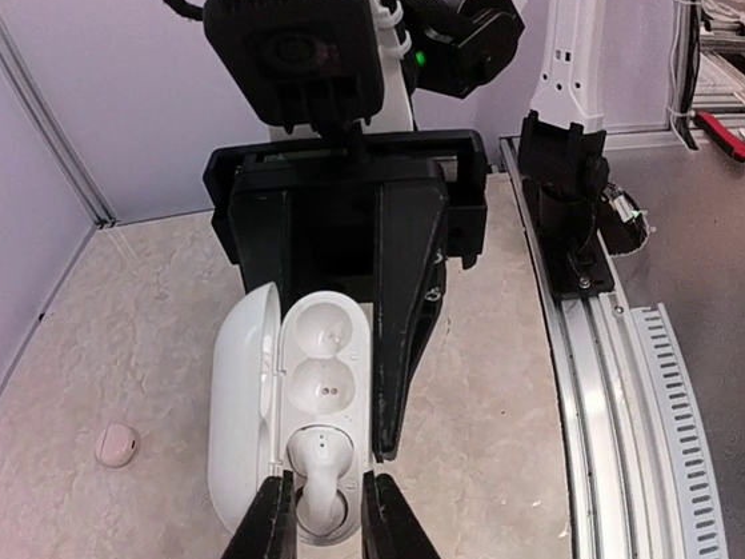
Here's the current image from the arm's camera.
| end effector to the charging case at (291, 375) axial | 2.8 centimeters. |
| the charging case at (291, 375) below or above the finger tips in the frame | Above. |
